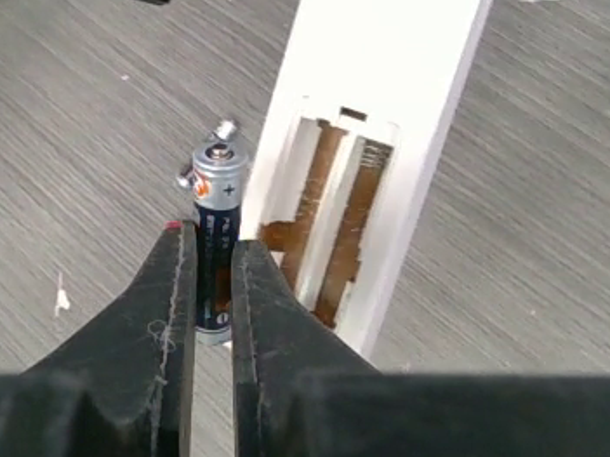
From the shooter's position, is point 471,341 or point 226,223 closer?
point 226,223

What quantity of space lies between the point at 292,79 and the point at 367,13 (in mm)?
20

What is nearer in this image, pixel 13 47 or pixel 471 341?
pixel 471 341

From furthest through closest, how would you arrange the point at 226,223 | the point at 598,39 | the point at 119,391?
1. the point at 598,39
2. the point at 226,223
3. the point at 119,391

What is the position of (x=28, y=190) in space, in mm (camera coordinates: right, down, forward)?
(-158, -22, 416)

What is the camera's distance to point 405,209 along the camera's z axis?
154mm

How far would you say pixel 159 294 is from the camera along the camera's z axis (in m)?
0.107

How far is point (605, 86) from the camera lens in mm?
351

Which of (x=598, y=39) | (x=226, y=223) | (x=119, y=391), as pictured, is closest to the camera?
(x=119, y=391)

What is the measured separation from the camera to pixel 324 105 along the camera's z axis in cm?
15.5

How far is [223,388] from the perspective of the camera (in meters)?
0.383

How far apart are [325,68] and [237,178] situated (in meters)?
0.032

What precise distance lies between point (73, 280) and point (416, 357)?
18.5cm

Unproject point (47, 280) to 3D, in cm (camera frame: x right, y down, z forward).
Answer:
(-14.3, 2.9, 40.9)

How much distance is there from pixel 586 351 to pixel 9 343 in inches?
11.61

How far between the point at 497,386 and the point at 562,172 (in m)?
0.336

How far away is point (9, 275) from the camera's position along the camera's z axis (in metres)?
0.415

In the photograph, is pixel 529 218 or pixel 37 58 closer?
pixel 529 218

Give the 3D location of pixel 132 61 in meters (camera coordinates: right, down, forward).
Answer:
(-0.096, -0.093, 0.406)

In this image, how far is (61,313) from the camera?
40.6cm

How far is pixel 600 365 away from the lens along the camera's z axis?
34.5 cm

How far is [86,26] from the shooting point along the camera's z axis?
0.414 m

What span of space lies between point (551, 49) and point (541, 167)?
2.20 inches
